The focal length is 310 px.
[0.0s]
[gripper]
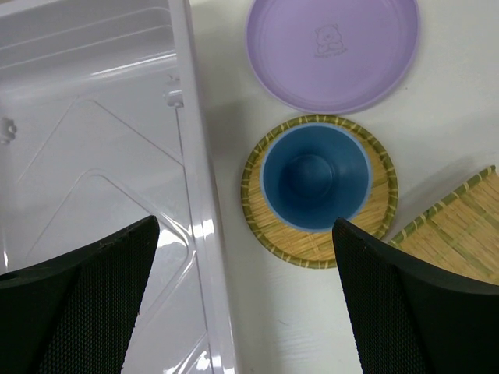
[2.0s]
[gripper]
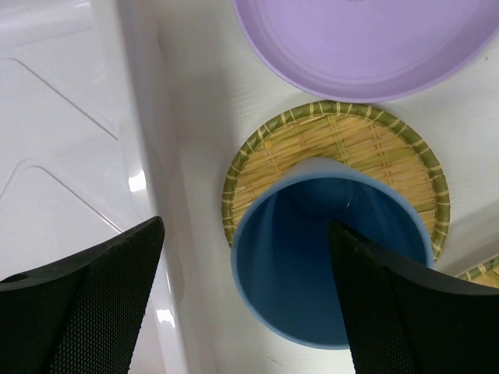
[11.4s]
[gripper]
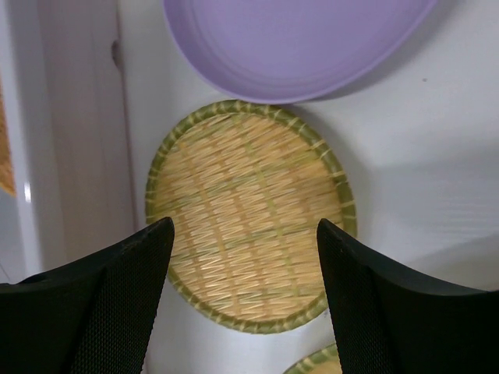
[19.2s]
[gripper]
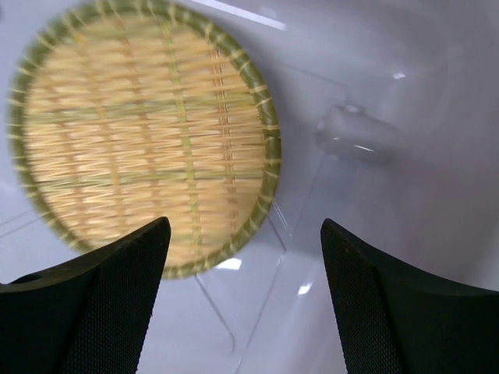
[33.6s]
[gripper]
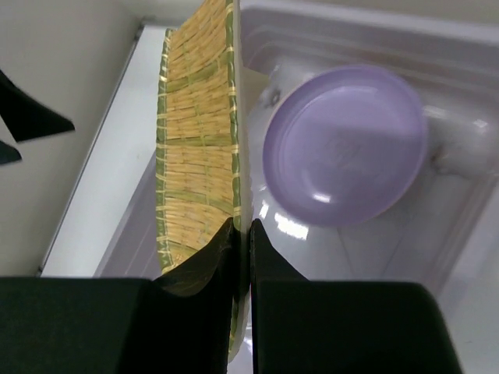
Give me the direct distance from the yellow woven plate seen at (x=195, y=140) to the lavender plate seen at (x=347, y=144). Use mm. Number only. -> 212
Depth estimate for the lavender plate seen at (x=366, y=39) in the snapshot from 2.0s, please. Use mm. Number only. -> 231
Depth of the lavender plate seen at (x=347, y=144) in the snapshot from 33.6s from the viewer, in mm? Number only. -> 371
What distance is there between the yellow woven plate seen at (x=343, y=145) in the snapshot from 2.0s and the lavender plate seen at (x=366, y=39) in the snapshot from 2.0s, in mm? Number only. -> 82
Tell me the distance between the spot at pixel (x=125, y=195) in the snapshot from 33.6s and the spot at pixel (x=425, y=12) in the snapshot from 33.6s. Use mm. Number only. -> 580
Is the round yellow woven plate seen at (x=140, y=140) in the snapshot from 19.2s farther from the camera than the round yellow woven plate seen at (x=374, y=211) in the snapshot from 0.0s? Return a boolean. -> False
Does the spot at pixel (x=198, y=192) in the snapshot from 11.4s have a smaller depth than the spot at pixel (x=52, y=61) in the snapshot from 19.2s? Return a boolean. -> False
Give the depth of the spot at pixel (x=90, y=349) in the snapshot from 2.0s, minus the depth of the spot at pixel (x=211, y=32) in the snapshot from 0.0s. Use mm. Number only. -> -316
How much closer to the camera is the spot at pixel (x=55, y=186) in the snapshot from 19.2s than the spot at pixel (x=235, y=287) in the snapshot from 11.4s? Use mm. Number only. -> 39
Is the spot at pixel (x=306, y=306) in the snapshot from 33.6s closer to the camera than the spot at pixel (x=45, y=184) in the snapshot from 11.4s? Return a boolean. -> True
